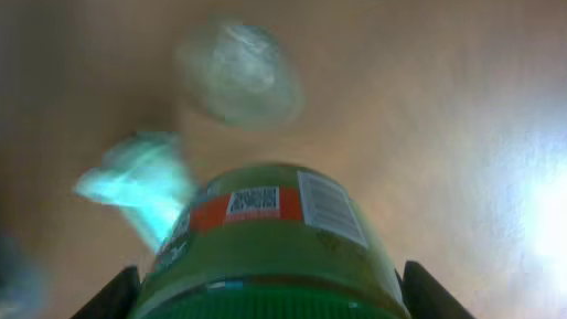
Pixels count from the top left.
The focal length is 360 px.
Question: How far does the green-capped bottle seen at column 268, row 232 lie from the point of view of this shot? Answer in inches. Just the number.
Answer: 2.8

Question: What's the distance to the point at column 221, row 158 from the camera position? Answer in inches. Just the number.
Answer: 12.4

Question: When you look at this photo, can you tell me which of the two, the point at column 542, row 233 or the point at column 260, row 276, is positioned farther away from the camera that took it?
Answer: point at column 542, row 233

